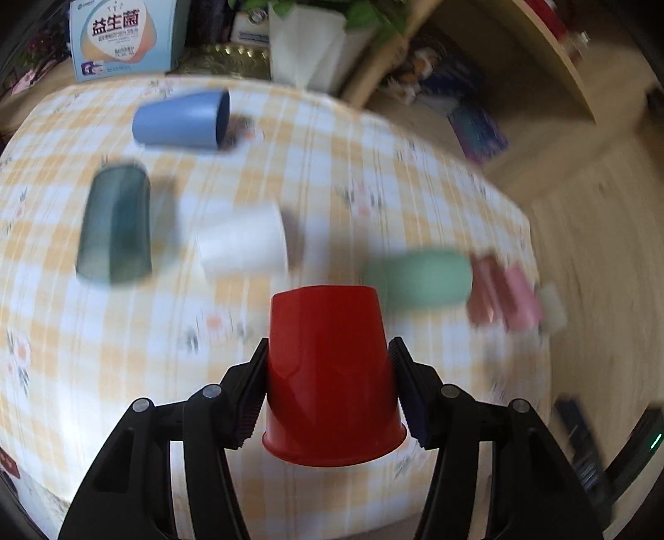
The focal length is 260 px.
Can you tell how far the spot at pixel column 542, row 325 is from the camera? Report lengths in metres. 0.406 metres
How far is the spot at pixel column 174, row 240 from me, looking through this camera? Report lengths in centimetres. 20.8 centimetres
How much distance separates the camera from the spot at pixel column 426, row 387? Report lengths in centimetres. 7.6 centimetres
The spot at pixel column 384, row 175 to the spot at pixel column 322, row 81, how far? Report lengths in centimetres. 19.0 centimetres
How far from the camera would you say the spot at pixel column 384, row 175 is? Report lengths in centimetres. 34.6 centimetres
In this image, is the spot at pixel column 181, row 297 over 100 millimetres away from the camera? yes
